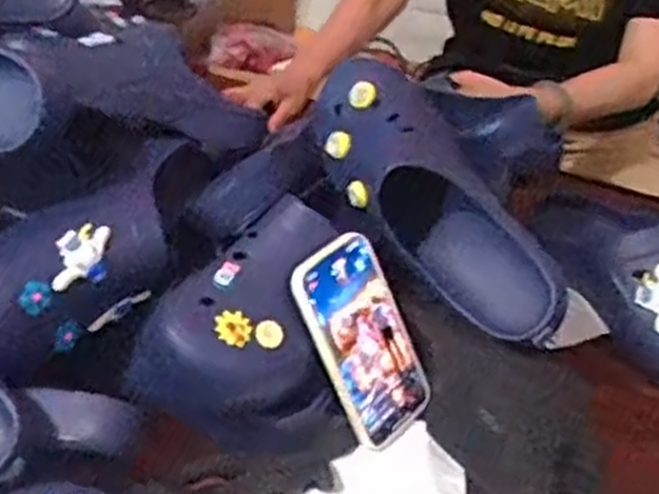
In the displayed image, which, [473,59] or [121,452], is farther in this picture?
[473,59]

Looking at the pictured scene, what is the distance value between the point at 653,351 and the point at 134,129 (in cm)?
49.8

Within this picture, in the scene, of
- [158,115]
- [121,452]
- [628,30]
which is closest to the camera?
[121,452]

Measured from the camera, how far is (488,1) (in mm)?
1188

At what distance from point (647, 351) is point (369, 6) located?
34.32 inches

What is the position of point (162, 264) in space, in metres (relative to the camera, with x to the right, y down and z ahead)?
(-0.145, 0.015, 0.732)

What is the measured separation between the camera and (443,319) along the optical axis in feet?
2.334

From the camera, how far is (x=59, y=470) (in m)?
0.609

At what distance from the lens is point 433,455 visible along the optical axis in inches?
27.21

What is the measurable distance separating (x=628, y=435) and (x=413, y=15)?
1440 mm

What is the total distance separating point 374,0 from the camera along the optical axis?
1.415 metres

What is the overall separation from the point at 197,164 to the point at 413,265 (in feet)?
0.719

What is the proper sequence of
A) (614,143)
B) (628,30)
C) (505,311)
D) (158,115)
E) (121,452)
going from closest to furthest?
(121,452) → (505,311) → (158,115) → (628,30) → (614,143)

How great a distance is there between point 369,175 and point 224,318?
0.625ft

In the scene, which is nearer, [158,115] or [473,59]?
[158,115]

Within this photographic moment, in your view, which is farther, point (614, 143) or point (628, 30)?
point (614, 143)

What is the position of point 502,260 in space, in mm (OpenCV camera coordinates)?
(140, 11, 693)

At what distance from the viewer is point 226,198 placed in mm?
757

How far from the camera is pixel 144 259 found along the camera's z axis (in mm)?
728

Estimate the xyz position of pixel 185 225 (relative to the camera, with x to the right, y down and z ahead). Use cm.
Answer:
(-12.9, -1.9, 74.7)

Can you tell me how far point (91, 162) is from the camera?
0.716 meters

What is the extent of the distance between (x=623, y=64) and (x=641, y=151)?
0.206 m

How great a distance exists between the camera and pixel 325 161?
0.769m
